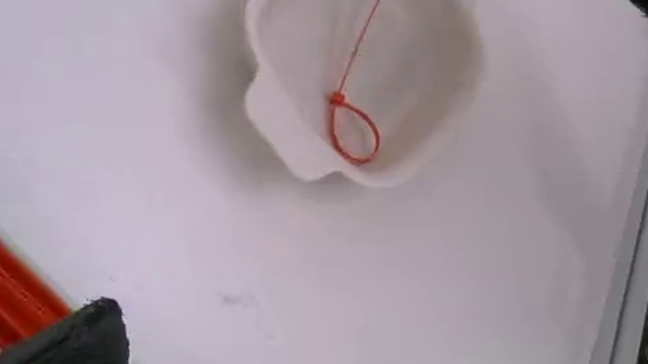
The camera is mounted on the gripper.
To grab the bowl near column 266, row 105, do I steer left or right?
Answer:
left
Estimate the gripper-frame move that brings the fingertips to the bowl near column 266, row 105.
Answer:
left 59 millimeters; down 33 millimeters; forward 173 millimeters
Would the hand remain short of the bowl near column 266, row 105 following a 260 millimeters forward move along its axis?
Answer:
no
